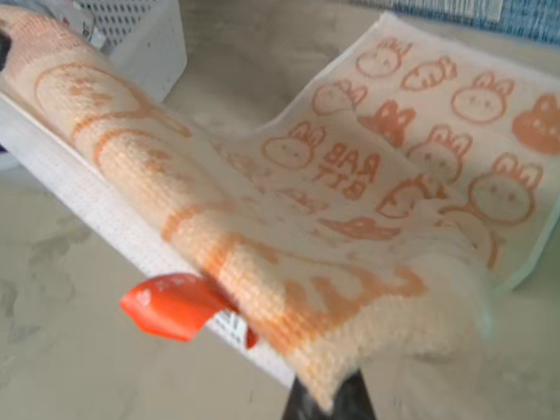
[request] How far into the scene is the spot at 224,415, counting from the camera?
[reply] about 302mm
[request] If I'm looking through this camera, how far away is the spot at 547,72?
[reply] about 364mm
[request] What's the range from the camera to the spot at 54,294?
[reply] about 391mm
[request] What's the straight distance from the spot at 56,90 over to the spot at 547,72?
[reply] about 403mm
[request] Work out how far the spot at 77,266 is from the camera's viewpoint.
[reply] about 400mm
